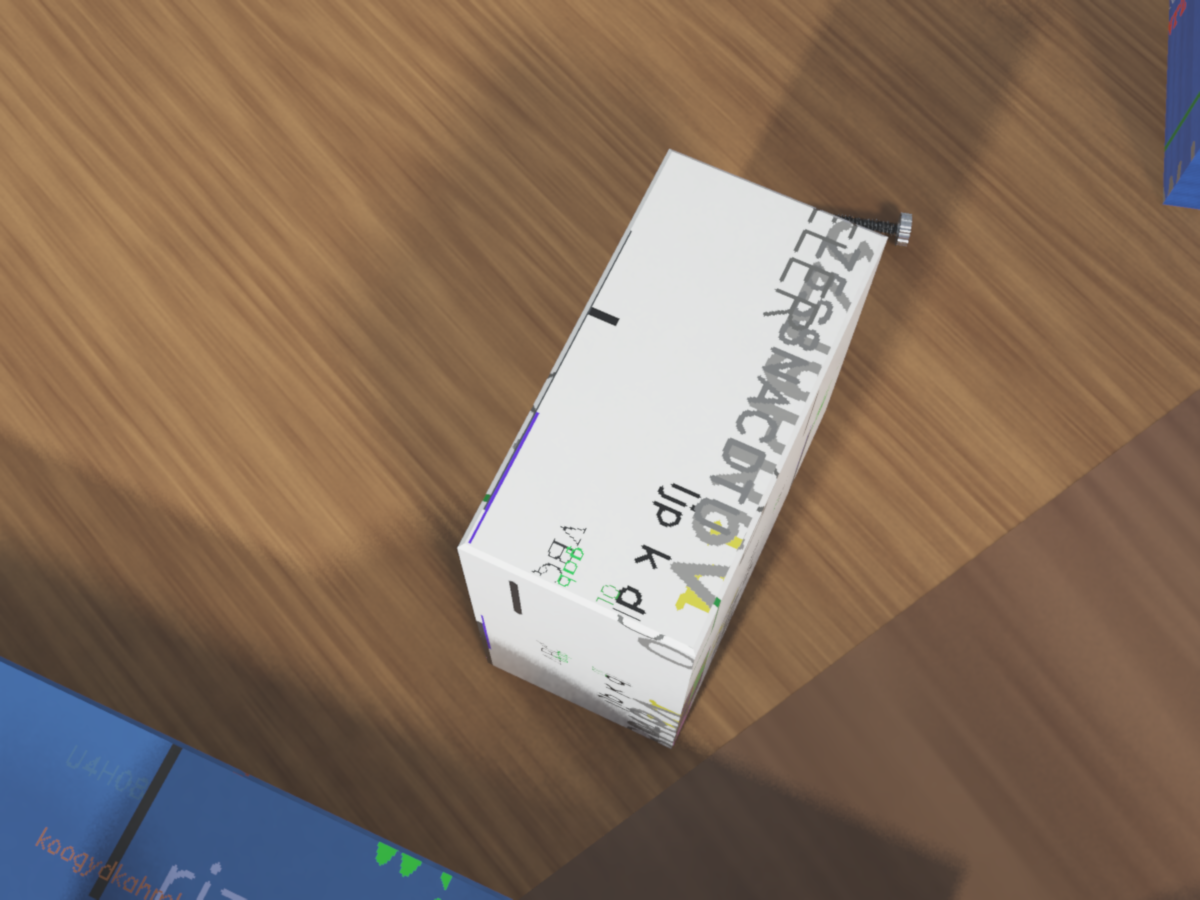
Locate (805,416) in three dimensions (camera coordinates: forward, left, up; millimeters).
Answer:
(230, -31, 5)

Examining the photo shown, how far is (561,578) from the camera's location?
8.67 inches

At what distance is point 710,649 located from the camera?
25.9 cm

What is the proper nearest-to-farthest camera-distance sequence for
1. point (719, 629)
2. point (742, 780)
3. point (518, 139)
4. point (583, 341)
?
point (583, 341), point (719, 629), point (742, 780), point (518, 139)

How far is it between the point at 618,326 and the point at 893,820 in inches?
4.23

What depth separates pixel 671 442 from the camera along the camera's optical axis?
0.23 m

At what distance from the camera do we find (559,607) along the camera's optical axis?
8.92 inches

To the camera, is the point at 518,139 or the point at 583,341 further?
the point at 518,139

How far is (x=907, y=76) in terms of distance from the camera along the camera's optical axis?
336 millimetres

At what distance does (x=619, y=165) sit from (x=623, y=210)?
0.01 meters

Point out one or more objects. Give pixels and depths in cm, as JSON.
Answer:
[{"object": "box", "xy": [665, 444], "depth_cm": 22.8}]

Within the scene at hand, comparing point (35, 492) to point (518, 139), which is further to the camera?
point (518, 139)

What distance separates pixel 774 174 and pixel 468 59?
0.07m

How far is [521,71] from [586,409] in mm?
132

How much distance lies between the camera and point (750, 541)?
0.23 metres

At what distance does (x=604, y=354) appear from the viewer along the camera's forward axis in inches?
9.18

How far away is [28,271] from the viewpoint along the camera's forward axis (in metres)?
0.32

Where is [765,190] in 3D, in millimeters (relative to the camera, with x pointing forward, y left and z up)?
(244, -26, 41)
